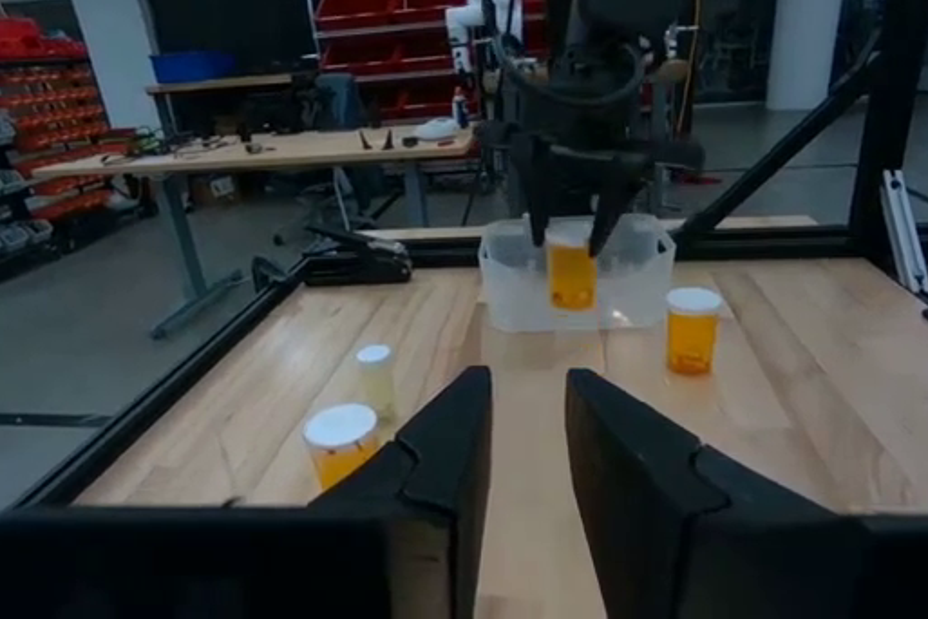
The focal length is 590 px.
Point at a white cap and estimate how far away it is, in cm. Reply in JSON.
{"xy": [691, 301], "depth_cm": 49.8}
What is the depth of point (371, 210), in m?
3.671
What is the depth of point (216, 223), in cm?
420.8
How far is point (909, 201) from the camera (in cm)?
67.0
